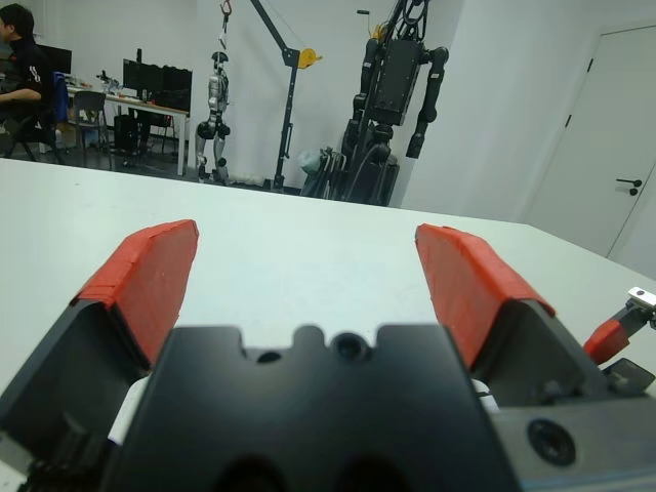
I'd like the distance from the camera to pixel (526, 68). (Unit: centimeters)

approximately 232.5 centimeters

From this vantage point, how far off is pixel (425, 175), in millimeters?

approximately 2495 millimeters

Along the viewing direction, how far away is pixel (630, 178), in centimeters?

approximately 202.6 centimeters

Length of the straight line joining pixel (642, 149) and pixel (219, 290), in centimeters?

approximately 295.3 centimeters

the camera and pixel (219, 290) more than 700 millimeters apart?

no

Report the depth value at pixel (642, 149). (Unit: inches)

approximately 77.5 inches

